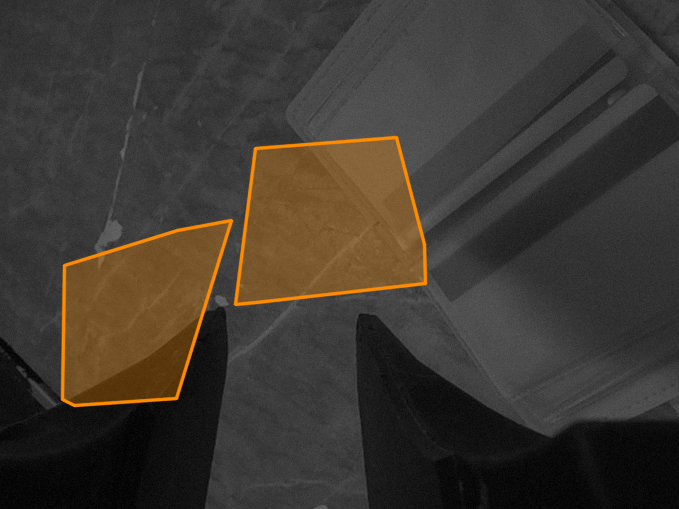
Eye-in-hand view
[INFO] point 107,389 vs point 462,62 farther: Point 462,62.
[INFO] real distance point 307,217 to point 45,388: 24.3 cm.
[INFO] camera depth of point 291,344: 25.6 cm.
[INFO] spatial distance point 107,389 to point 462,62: 14.9 cm.
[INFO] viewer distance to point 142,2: 26.7 cm.
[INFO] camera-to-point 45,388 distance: 36.9 cm.
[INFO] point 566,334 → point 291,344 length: 11.7 cm.
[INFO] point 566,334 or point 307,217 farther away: Point 307,217.
